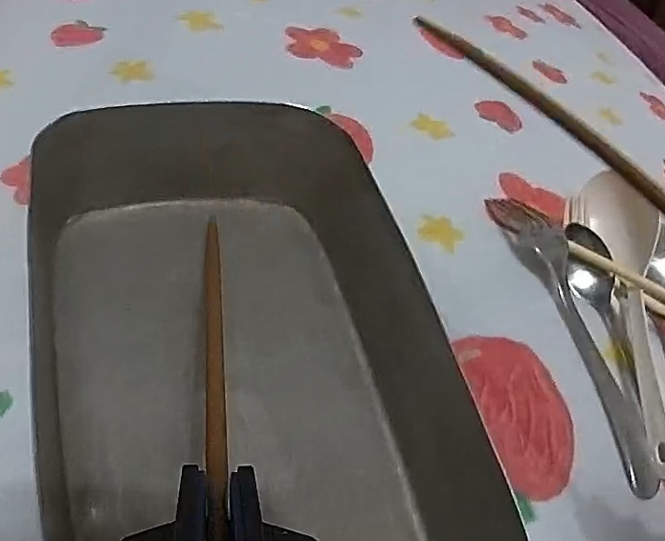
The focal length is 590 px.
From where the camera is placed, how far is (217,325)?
206mm

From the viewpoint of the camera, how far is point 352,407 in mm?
215

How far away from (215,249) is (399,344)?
8.6 cm

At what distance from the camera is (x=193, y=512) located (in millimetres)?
99

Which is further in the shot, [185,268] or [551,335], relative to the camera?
[551,335]

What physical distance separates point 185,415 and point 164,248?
0.248ft

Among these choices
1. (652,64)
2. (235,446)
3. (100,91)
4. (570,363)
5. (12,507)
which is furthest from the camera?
(652,64)

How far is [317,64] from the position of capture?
1.216ft

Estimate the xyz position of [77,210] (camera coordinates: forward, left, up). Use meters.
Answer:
(0.234, 0.107, 0.028)

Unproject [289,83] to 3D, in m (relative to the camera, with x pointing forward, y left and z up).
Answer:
(0.345, 0.023, 0.114)

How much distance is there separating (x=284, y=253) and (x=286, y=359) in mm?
53

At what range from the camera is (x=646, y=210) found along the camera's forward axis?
0.986 ft

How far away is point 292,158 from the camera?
250 mm

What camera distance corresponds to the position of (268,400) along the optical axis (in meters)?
0.206

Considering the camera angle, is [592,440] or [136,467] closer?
[136,467]

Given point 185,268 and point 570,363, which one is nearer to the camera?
point 185,268

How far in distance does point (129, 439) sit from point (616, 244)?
0.277 m

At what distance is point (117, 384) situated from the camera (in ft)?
0.632

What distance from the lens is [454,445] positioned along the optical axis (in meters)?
0.176

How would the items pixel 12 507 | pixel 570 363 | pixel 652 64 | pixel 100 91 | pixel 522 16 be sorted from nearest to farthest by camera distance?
pixel 12 507 → pixel 570 363 → pixel 100 91 → pixel 522 16 → pixel 652 64

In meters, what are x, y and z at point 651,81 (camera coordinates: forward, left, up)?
(0.586, -0.375, 0.222)

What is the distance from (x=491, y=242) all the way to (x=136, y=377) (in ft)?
0.630

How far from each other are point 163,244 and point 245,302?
0.043 m
